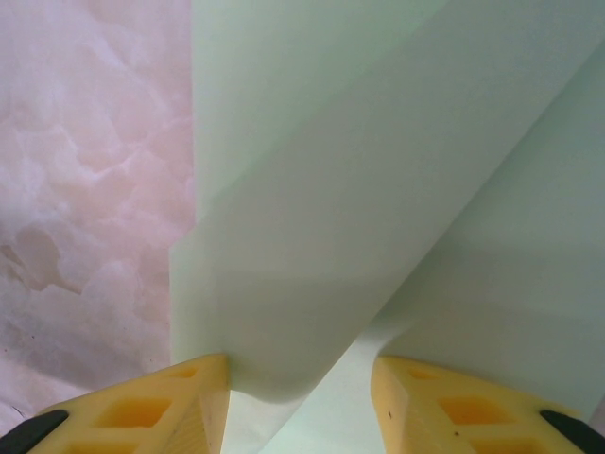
> Report the depth value at the paper at pixel (377, 189).
a. 1.8 inches b. 2.9 inches c. 1.1 inches
b.
> How much distance separates the camera from the surface at (458, 162)?
a. 5.3 inches b. 10.8 inches c. 2.6 inches d. 1.3 inches
c.
> What's the depth of the surface at (448, 421) in this frame?
a. 5.4 inches b. 3.6 inches c. 8.2 inches d. 2.4 inches
d.
> Looking at this photo, is the surface at (112, 340) or the surface at (527, 336) farther from where the picture was taken?
a. the surface at (527, 336) b. the surface at (112, 340)
b.
> What's the depth of the surface at (439, 59) in this frame?
a. 2.4 inches b. 0.8 inches c. 1.4 inches d. 4.2 inches
a.
> How far does the camera sit from the surface at (445, 323)?
a. 5.7 inches b. 3.1 inches
b.
